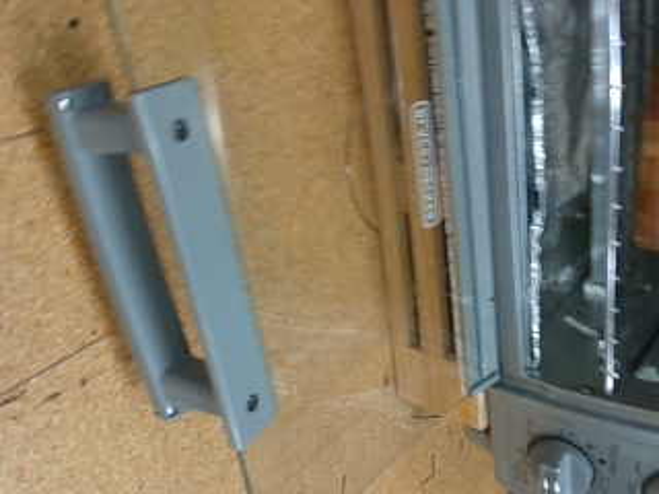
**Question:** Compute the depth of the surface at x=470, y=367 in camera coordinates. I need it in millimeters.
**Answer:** approx. 355 millimeters

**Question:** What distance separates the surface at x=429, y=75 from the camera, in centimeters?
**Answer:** approx. 29.7 centimeters

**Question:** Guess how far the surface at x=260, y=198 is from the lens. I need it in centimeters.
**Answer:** approx. 30.3 centimeters

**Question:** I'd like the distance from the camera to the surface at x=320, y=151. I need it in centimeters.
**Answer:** approx. 32.8 centimeters

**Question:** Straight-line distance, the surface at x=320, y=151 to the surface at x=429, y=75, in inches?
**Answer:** approx. 2.7 inches

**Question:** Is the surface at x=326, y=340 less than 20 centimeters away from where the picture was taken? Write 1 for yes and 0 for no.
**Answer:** 0

